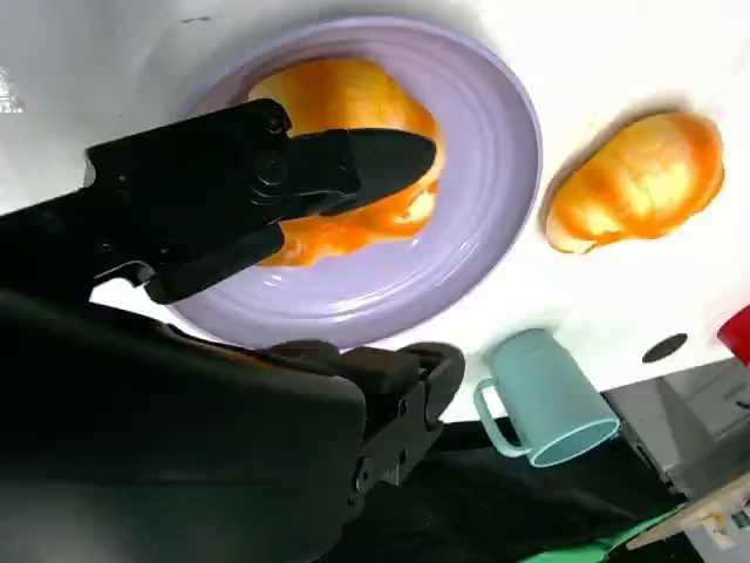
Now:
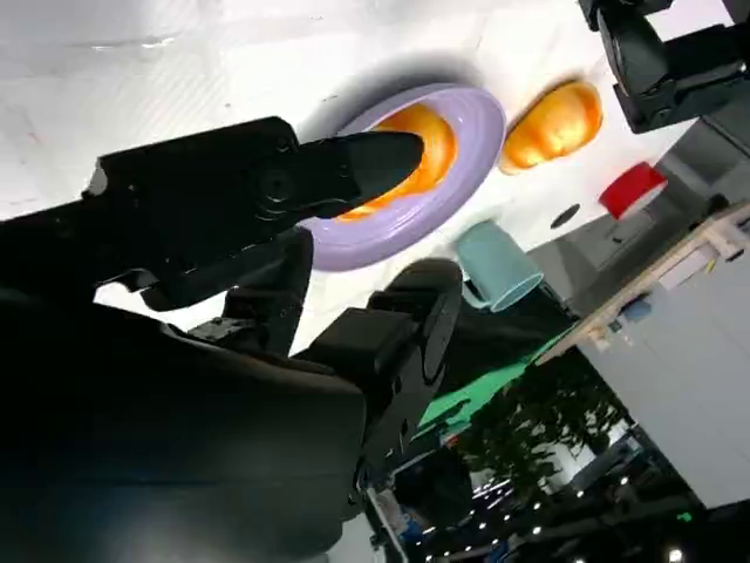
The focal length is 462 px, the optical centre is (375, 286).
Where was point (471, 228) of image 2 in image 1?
[514, 335]
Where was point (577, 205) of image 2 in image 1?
[683, 336]
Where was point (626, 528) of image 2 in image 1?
out of view
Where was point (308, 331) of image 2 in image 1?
hidden
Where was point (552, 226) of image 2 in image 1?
[645, 359]
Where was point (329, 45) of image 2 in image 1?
out of view
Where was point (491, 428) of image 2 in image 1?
out of view
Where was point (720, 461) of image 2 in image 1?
out of view
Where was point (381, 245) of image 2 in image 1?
[347, 328]
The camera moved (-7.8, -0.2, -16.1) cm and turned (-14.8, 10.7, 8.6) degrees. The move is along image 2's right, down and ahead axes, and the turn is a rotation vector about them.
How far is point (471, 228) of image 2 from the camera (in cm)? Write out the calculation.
Match in image 1: (514, 335)
Lens distortion: small
Without the rotation = (514, 335) rotated by (14.8, -10.7, -8.6) degrees = (421, 201)
Parallax in x = 421 - 471 = -50 px
Pixels from centre = 421 - 375 = 46 px
Depth = (focal length * move right - pixels from centre * move ahead) / parallax = (462 * (-7.8) - 46 * (-16.1)) / (-50) = (-3603.6 - (-740.6)) / (-50) = -2863 / (-50) = 57.3 cm
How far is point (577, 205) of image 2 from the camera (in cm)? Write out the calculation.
Match in image 1: (683, 336)
Lens distortion: small
Without the rotation = (683, 336) rotated by (14.8, -10.7, -8.6) degrees = (570, 180)
Parallax in y = 180 - 205 = -25 px
Pixels from centre = 180 - 286 = -106 px
Depth = (focal length * move down - pixels from centre * move ahead) / parallax = (462 * (-0.2) - (-106) * (-16.1)) / (-25) = (-92.4 - 1706.6) / (-25) = -1799 / (-25) = 72.0 cm
